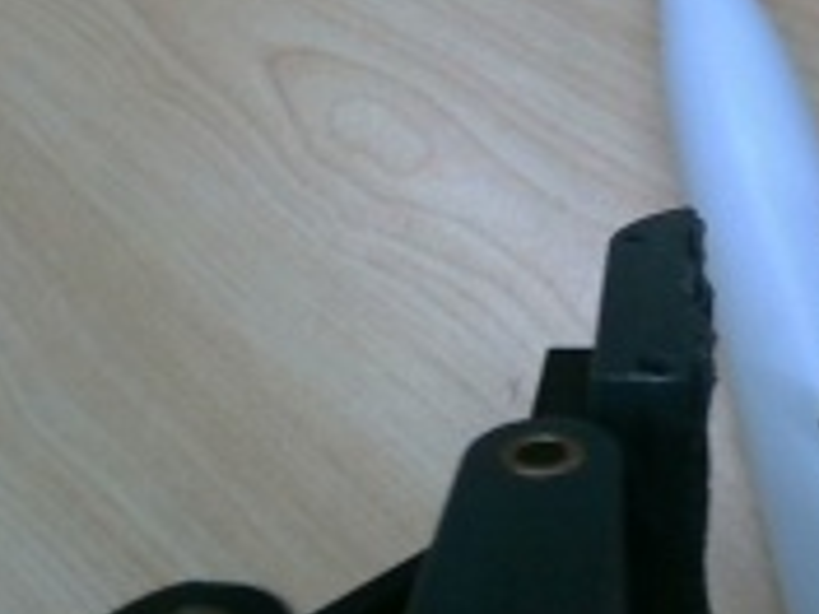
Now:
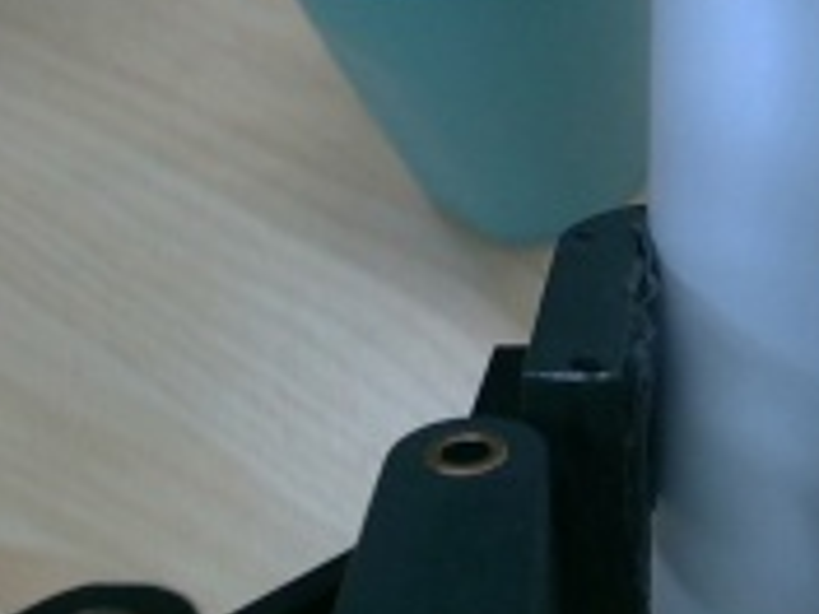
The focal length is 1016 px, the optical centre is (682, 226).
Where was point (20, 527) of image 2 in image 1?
out of view
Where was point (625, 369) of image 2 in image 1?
on the gripper
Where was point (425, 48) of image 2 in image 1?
out of view
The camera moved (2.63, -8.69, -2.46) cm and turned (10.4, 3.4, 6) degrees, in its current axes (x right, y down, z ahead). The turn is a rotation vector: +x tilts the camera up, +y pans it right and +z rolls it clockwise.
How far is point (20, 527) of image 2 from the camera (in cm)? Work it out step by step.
Match in image 1: out of view, so can't triangulate
Depth by eye ≈ 24.8 cm
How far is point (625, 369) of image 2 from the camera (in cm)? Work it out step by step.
Match in image 1: it moves with the camera, so can't triangulate
Depth by eye ≈ 7.4 cm
